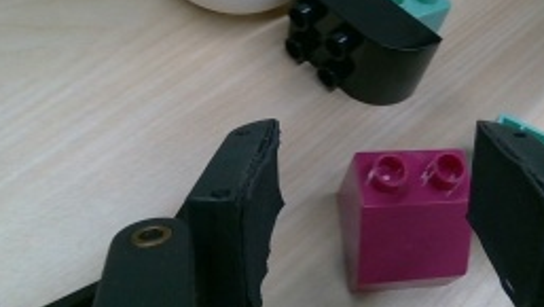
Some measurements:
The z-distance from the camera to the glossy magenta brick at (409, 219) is 0.116 m.
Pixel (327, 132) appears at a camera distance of 0.157 m.
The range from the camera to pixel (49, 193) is 0.145 m.
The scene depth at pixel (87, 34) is 0.171 m.
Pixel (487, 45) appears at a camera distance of 0.178 m.
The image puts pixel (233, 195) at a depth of 0.075 m.
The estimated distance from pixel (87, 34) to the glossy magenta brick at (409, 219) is 0.128 m.
